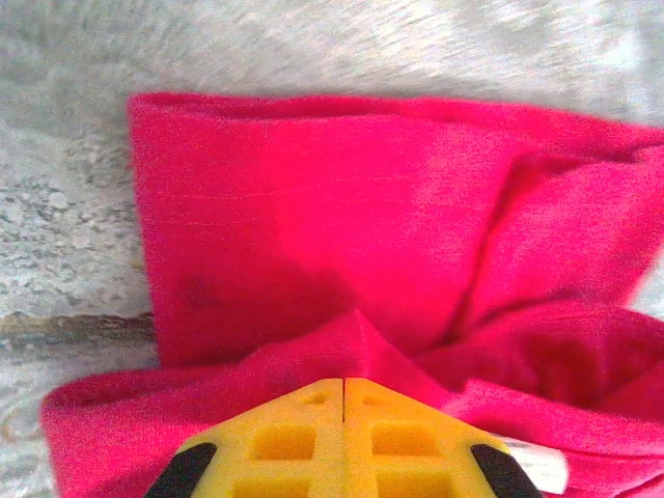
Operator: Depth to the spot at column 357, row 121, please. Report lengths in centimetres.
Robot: approximately 9.3 centimetres
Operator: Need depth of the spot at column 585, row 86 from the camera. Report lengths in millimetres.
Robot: approximately 130 millimetres
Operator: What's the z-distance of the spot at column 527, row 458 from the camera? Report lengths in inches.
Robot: approximately 4.9 inches
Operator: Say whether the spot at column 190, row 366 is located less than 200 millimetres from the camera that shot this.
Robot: yes
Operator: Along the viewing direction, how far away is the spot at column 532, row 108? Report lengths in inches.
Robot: approximately 4.8 inches
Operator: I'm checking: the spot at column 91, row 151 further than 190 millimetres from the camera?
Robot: no
